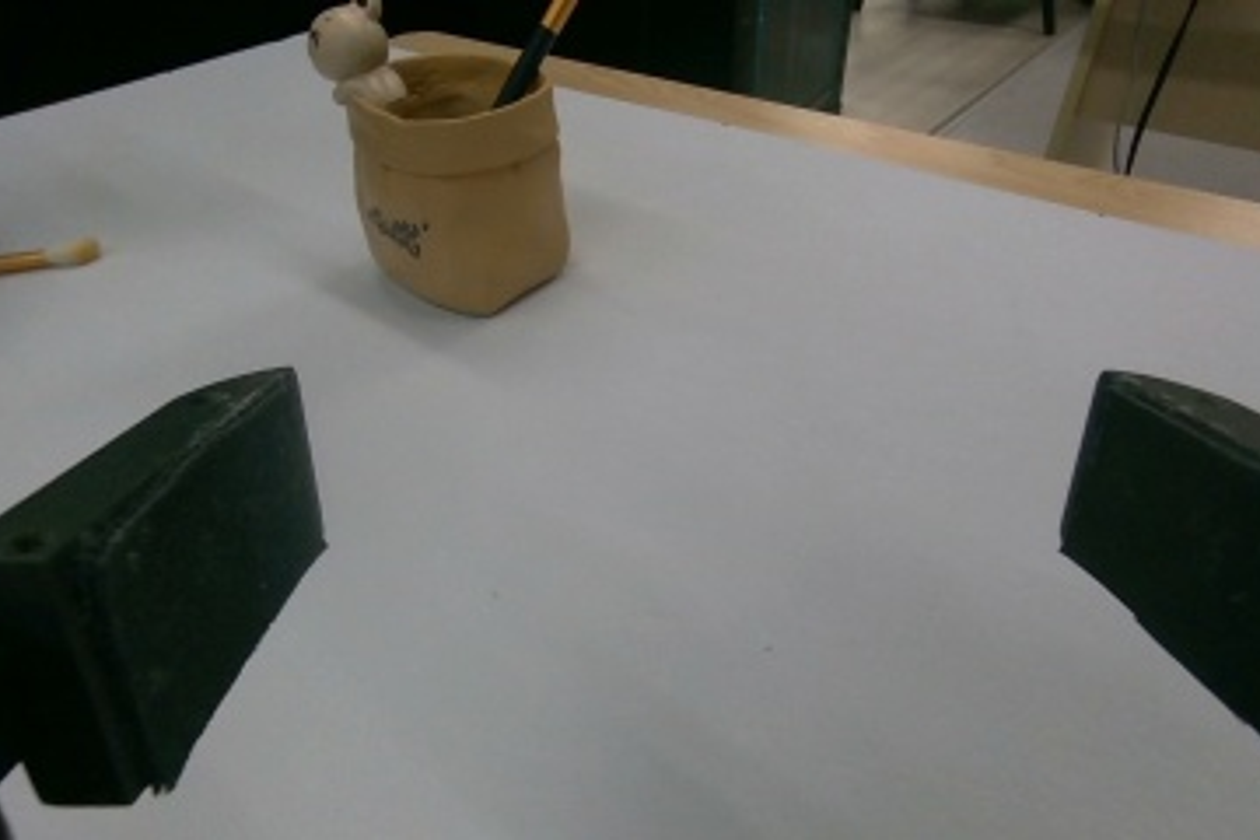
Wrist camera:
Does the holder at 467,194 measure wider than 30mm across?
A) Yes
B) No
A

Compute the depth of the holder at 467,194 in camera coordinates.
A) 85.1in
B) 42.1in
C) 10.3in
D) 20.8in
C

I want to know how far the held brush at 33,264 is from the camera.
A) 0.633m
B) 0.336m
B

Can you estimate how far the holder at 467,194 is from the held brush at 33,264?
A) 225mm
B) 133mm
A

